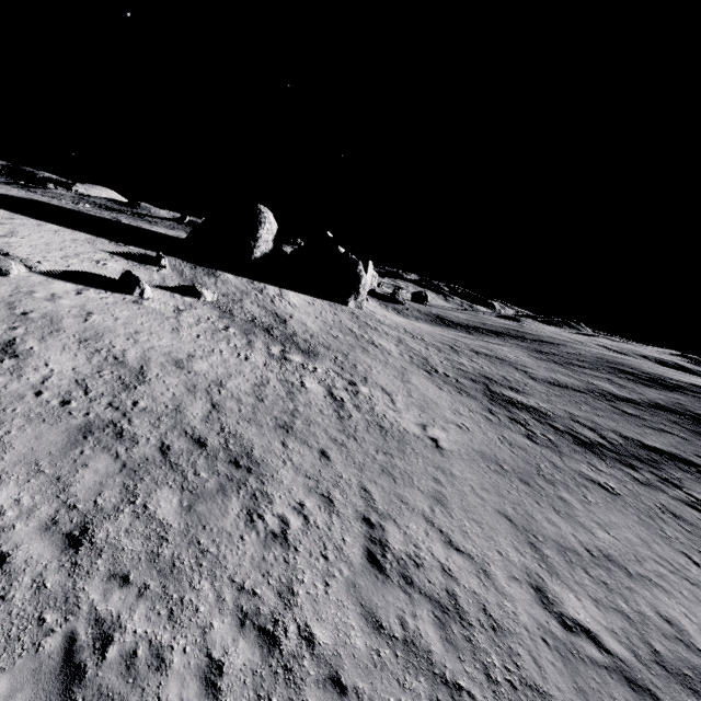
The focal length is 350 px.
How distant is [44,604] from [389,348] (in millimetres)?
26098

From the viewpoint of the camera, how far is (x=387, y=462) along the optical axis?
13109 millimetres

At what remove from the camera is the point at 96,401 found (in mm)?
10617

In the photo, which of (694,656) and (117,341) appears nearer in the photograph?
(694,656)

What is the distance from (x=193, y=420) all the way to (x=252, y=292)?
2015cm

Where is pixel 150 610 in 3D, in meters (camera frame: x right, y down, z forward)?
(-3.40, 4.42, 5.96)

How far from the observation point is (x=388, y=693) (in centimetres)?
593

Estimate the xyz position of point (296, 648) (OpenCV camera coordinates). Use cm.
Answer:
(-95, 524, 616)

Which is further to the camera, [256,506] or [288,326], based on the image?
[288,326]

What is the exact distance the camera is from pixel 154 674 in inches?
205

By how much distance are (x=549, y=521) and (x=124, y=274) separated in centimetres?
2282

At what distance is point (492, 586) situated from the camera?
29.1 ft

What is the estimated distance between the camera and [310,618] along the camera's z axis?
6.74m

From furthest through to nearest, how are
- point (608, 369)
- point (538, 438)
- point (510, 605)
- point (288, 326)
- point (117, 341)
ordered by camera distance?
point (608, 369) → point (288, 326) → point (538, 438) → point (117, 341) → point (510, 605)

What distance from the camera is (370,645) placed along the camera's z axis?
21.6 ft

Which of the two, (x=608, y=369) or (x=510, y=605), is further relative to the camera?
(x=608, y=369)

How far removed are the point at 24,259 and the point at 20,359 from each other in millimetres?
9111

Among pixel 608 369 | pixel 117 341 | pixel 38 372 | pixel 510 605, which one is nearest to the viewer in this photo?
pixel 510 605

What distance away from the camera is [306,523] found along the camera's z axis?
8992 mm

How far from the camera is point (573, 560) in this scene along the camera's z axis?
1076 centimetres

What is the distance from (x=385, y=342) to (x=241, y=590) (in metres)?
25.9

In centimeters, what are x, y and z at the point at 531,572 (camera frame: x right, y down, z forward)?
(505, 618, 977)

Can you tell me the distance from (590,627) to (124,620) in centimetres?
1019
